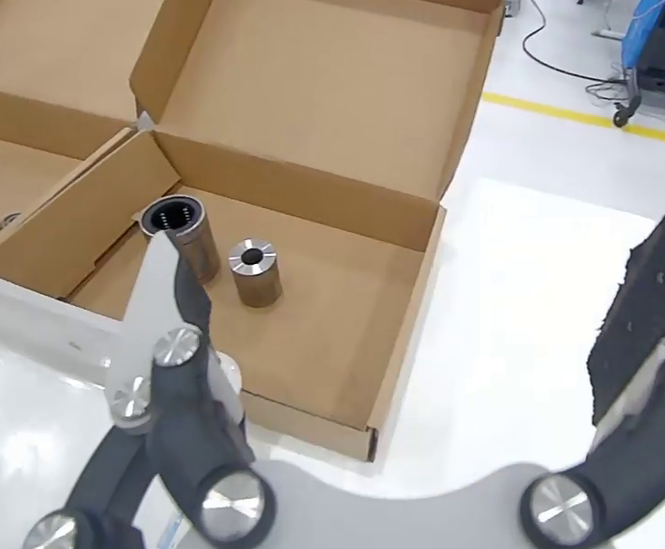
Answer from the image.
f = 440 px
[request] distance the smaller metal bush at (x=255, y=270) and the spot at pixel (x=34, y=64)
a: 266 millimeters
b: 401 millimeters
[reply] b
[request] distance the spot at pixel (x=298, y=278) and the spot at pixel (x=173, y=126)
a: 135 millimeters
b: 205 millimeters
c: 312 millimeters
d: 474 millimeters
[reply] b
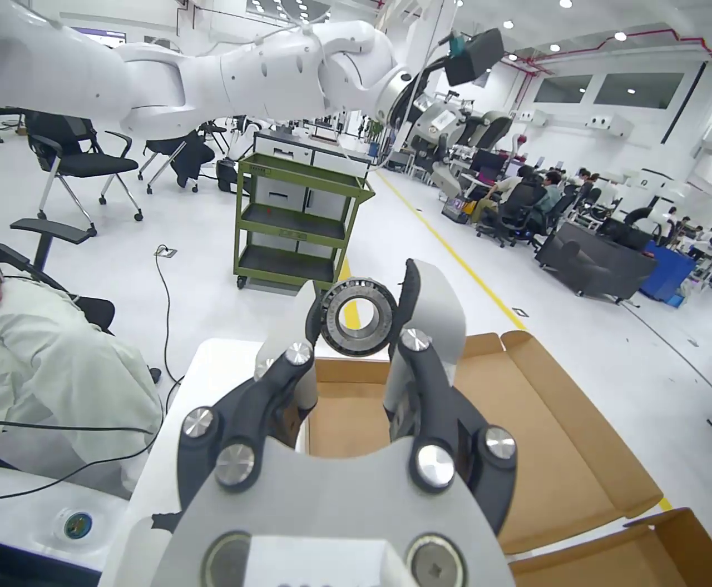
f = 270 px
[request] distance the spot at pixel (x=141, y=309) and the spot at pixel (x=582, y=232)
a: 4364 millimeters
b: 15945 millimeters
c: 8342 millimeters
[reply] a
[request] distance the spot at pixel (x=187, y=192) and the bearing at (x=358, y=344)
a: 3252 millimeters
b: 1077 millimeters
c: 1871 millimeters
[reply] a
